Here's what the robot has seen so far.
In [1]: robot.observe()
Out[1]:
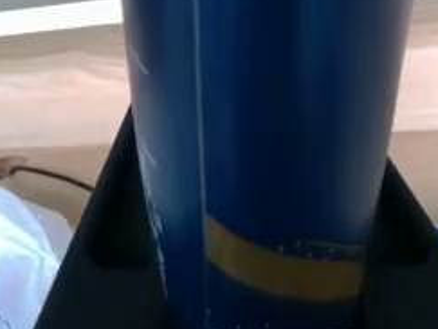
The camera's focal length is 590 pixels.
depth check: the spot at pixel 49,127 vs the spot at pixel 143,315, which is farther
the spot at pixel 49,127
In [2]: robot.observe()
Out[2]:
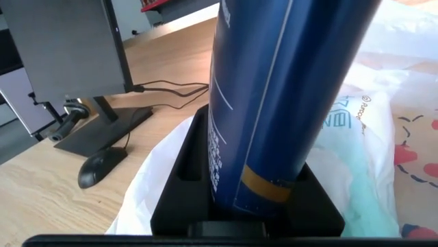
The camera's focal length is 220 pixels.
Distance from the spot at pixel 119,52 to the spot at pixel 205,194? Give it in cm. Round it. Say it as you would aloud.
thirty-three centimetres
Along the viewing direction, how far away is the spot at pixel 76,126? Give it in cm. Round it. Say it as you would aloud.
sixty-seven centimetres
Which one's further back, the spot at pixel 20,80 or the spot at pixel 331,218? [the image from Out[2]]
the spot at pixel 20,80
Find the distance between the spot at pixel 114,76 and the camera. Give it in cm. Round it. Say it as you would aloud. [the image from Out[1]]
fifty-four centimetres
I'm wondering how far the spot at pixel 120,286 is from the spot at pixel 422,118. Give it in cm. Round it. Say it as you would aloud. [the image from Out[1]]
forty-eight centimetres
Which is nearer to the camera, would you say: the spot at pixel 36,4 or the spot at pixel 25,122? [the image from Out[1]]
the spot at pixel 36,4
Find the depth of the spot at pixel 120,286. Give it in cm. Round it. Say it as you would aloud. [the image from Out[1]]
eight centimetres
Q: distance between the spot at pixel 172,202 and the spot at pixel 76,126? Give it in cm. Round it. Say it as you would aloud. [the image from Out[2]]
seventy-two centimetres
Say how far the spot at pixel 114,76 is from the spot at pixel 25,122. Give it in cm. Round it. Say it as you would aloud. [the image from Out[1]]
eleven centimetres
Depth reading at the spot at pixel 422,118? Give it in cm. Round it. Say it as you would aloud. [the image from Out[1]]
fifty-one centimetres
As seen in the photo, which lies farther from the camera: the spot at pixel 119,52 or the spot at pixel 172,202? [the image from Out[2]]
the spot at pixel 119,52
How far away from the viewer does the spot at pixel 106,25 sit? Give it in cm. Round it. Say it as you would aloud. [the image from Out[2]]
thirty-three centimetres
